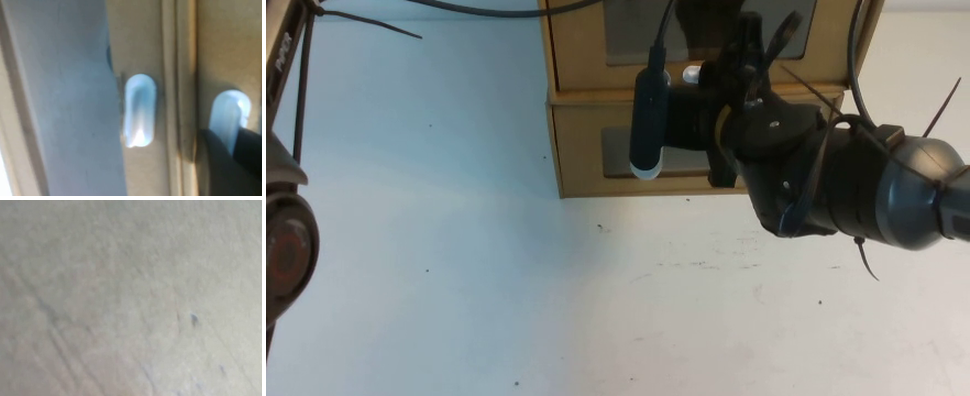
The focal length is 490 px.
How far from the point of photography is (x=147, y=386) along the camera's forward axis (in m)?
0.152

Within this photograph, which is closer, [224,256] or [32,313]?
[32,313]

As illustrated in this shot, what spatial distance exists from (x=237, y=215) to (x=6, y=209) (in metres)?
0.164

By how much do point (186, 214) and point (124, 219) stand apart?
5.1 cm

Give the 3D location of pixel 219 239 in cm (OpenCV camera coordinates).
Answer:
(4.4, -2.9, 24.5)

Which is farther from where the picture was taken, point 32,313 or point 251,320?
point 251,320

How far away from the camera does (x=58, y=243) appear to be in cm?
15.6

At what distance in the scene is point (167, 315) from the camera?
7.07 inches

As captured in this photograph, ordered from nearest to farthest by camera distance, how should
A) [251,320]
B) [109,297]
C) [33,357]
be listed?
[33,357] < [109,297] < [251,320]

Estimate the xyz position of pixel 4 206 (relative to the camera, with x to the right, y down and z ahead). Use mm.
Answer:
(-38, -28, 147)

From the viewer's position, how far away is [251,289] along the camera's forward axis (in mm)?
243

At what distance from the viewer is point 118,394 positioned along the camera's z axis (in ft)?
0.466

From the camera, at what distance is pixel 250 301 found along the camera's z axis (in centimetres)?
23.6

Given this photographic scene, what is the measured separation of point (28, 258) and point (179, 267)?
0.078 m

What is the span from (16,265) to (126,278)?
4.6 cm

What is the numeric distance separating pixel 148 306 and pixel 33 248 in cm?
4.8

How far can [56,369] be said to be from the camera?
0.426 ft

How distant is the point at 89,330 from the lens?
5.76 inches

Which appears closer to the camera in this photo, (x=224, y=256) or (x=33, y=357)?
(x=33, y=357)

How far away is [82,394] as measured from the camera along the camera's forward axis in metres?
0.132

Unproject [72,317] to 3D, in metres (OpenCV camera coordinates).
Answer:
(-0.017, 0.006, 0.144)

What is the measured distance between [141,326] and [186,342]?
0.023 m

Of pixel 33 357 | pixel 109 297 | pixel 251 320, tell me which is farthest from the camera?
pixel 251 320
